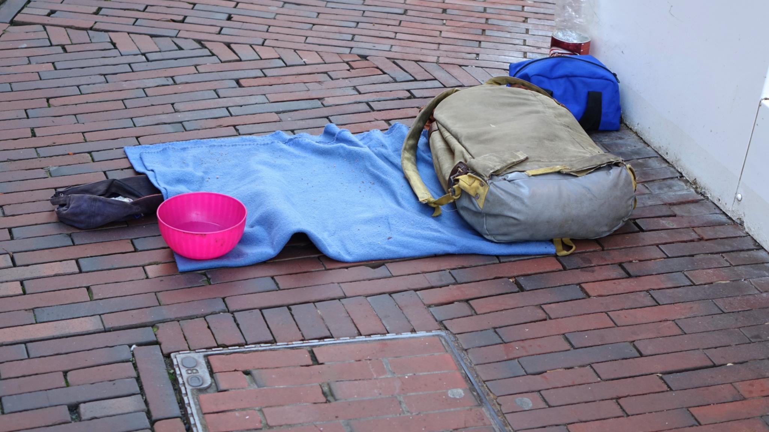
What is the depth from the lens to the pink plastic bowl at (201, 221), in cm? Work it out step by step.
Edge pixels: (157, 219), (246, 219)
True size across the view ≈ 34.7 cm
Size in the image = 246 − 157 = 89 px
Focal length ≈ 740 px
Distance = focal length × true size ÷ size in the image = 740 × 34.7 ÷ 89 = 288.5 cm
